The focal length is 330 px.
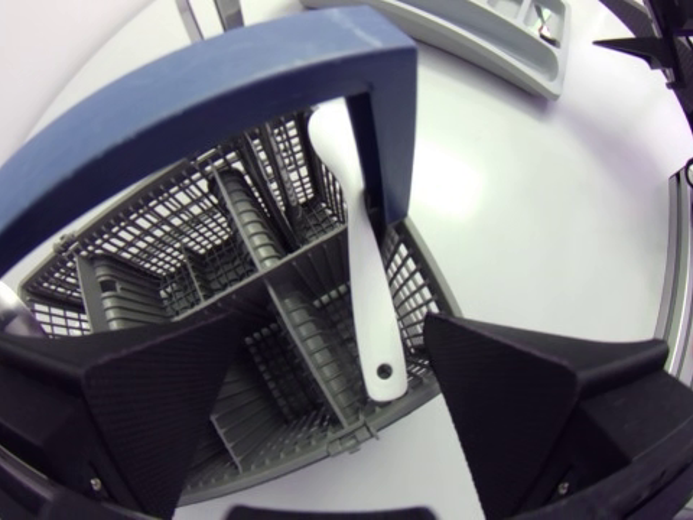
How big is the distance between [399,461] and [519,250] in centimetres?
19.1

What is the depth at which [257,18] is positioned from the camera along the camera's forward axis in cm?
33.5

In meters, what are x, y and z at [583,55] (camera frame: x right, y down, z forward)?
(0.354, -0.286, 0.311)

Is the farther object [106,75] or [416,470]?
[106,75]

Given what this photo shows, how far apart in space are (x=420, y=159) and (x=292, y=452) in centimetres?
24.2

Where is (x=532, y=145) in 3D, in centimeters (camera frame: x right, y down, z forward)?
(18.5, -10.9, 27.1)

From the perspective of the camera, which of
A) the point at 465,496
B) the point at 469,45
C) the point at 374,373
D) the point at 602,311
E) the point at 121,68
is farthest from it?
the point at 121,68

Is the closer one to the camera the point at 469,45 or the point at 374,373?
the point at 374,373

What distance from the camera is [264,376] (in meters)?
0.219

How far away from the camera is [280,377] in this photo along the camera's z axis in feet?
0.719

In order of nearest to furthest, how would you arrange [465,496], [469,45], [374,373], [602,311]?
[374,373] → [465,496] → [602,311] → [469,45]

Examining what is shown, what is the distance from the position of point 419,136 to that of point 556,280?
0.177 m

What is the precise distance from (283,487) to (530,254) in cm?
27.2

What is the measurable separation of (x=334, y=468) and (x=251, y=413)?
0.094m

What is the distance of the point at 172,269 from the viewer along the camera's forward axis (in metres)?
0.217

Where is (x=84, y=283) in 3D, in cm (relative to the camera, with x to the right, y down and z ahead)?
(-14.8, 1.7, 14.2)

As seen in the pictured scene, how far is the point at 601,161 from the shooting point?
266 millimetres

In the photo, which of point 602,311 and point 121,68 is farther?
point 121,68

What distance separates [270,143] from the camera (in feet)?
0.486

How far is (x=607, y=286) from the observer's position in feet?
0.768

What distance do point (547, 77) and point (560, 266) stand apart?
22.6cm

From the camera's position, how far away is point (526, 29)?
269mm

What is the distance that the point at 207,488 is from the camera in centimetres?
10.6
